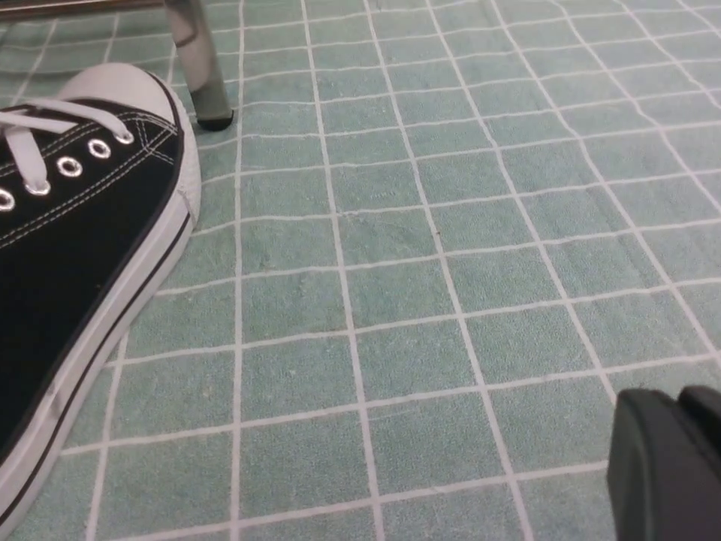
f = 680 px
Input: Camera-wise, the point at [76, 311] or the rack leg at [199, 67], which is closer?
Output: That's the point at [76, 311].
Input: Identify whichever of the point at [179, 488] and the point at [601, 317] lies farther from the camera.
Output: The point at [601, 317] is farther.
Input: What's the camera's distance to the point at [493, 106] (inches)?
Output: About 15.9 in.
